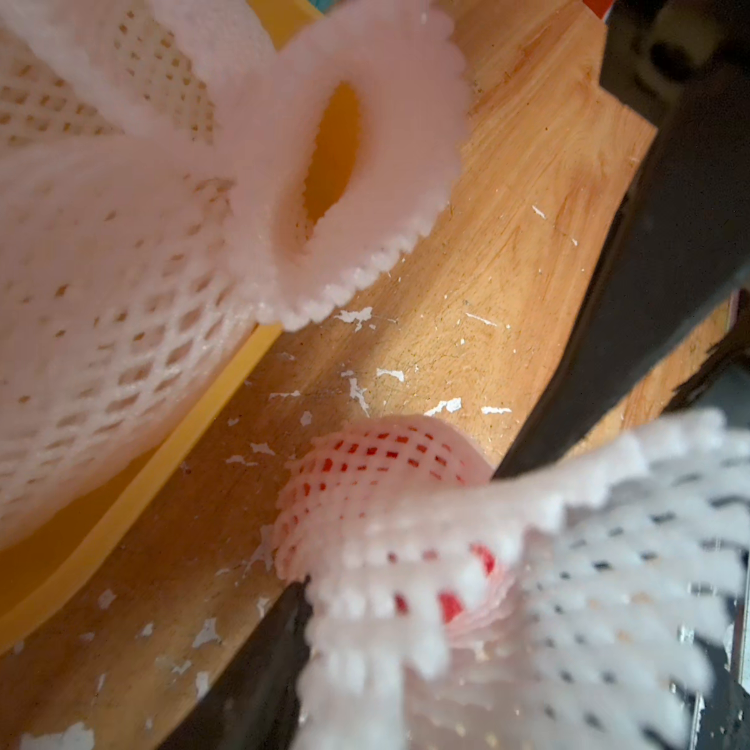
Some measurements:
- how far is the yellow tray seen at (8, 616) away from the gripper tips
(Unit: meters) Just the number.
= 0.086
